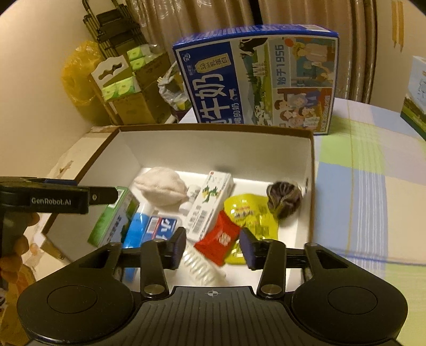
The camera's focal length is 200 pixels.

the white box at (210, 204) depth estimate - 30.2 cm
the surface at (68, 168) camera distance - 112.2 cm
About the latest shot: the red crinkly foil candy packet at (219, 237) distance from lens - 25.8 cm
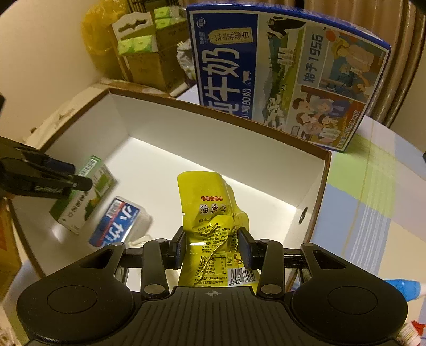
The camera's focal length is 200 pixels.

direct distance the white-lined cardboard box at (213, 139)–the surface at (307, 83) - 16.1 cm
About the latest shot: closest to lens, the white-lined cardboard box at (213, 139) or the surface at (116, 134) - the white-lined cardboard box at (213, 139)
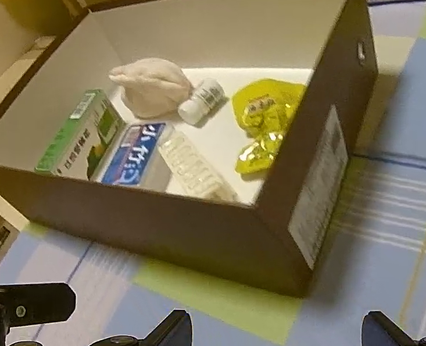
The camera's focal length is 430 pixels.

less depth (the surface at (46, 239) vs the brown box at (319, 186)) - the brown box at (319, 186)
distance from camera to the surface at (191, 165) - 36.1 cm
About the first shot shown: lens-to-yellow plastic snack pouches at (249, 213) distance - 28.2 cm
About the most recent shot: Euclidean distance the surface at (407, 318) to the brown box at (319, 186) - 10.9 cm
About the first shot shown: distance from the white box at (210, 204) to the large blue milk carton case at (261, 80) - 22.7 cm
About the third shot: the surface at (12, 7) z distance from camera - 157.1 cm
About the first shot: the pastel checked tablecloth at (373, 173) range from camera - 29.1 cm
